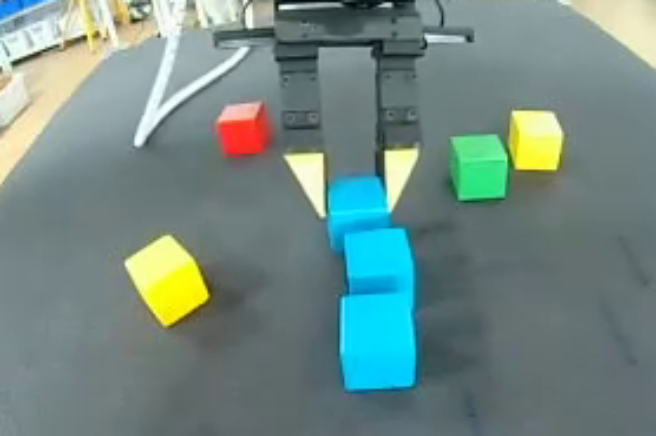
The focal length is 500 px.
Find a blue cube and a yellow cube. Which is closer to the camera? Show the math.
Blue cube: pixel (376, 321), depth ≈ 20.4 cm
Yellow cube: pixel (166, 274), depth ≈ 23.9 cm
Comparison: 20.4 < 23.9
Closer: blue cube
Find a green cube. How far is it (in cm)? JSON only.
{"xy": [480, 163], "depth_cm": 28.0}
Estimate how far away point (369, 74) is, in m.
0.441
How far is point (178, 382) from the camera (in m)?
0.229
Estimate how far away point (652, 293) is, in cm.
23.1
